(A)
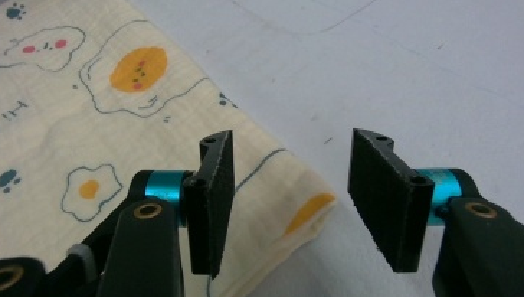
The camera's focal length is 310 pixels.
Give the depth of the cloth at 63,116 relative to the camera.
190 mm
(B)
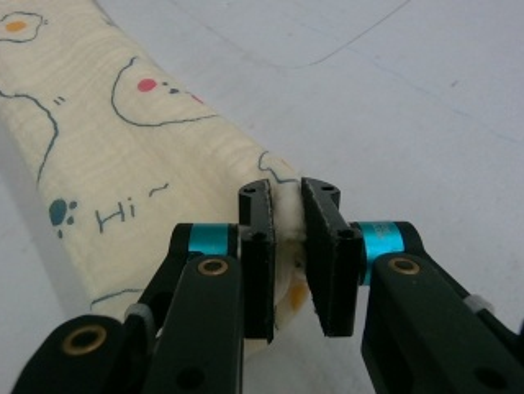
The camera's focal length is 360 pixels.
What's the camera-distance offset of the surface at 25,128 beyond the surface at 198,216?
43 mm
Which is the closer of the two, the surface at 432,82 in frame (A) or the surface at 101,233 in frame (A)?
The surface at 101,233 in frame (A)
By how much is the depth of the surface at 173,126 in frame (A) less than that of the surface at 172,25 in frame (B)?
46 mm
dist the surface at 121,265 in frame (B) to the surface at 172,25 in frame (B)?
159 mm
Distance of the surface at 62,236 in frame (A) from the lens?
138 mm
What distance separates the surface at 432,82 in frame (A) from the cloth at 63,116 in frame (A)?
212 mm
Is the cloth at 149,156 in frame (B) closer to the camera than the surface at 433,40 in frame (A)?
Yes
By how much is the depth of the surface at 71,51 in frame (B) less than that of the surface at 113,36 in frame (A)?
31 mm
